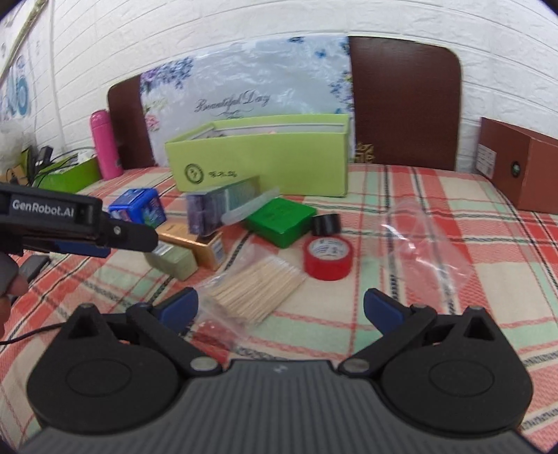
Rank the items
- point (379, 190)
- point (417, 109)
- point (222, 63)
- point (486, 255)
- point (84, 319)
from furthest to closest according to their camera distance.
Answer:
point (222, 63), point (417, 109), point (379, 190), point (486, 255), point (84, 319)

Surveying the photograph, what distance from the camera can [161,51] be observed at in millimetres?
477

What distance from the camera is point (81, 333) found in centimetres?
6.4

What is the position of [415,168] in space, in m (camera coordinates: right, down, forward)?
(0.241, -0.102, 0.409)

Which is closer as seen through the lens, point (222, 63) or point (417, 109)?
point (417, 109)

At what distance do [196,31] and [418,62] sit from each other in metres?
0.46

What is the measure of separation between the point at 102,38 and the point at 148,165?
1.481 feet

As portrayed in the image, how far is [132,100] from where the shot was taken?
0.54m

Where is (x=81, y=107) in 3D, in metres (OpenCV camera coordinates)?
(-0.679, -0.407, 0.625)

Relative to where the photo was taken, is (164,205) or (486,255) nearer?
(486,255)

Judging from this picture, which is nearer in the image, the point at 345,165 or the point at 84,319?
the point at 84,319

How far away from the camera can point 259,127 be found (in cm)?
47.8

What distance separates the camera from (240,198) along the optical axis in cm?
28.5

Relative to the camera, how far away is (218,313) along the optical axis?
19.6cm

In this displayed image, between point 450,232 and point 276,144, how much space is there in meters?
0.24

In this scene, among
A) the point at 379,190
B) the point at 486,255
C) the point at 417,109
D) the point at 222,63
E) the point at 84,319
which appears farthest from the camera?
the point at 222,63

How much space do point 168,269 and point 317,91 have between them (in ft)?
1.28

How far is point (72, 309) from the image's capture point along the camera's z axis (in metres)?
0.20

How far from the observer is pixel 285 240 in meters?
0.26

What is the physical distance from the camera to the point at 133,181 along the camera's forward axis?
1.697ft

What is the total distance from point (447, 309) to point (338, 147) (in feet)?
0.73

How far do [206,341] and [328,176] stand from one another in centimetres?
24.9

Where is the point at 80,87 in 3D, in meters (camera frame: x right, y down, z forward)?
(-0.666, -0.463, 0.585)
